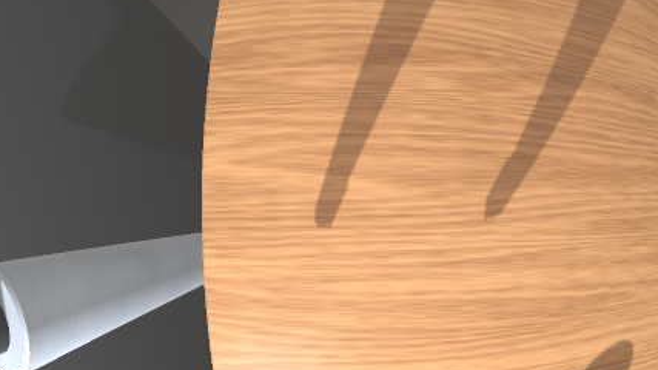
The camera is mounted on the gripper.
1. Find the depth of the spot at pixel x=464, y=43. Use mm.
About 183 millimeters.
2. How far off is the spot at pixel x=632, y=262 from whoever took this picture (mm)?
About 165 millimeters.
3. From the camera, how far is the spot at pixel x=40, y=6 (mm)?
About 292 millimeters.
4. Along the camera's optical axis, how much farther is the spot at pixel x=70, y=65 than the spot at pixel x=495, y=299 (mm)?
About 197 millimeters.
